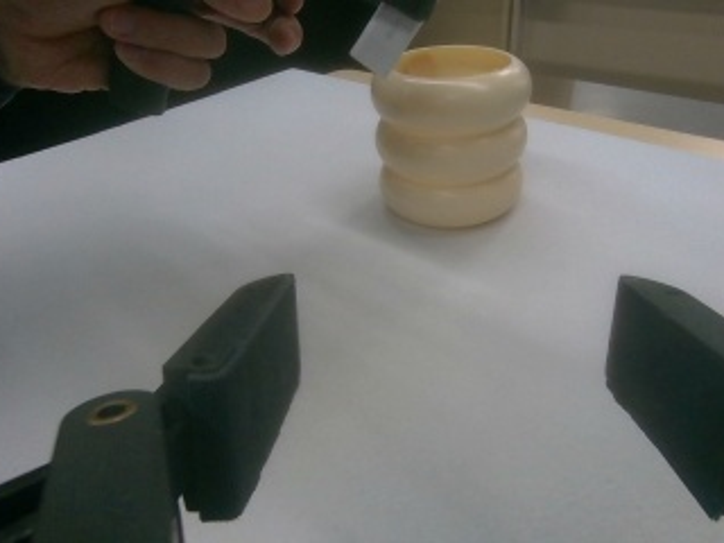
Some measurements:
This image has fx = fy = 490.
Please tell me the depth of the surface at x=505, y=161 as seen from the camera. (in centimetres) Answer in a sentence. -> Seen from the camera, the surface at x=505, y=161 lies at a depth of 31 centimetres.
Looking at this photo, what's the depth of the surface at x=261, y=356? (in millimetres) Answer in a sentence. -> In this image, the depth of the surface at x=261, y=356 is roughly 80 millimetres.
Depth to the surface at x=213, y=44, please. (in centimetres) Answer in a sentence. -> The surface at x=213, y=44 has a depth from the camera of 23 centimetres.
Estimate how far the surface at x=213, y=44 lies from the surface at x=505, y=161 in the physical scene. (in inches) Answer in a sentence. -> The distance of the surface at x=505, y=161 from the surface at x=213, y=44 is about 7 inches.
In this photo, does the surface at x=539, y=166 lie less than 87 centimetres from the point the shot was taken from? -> yes
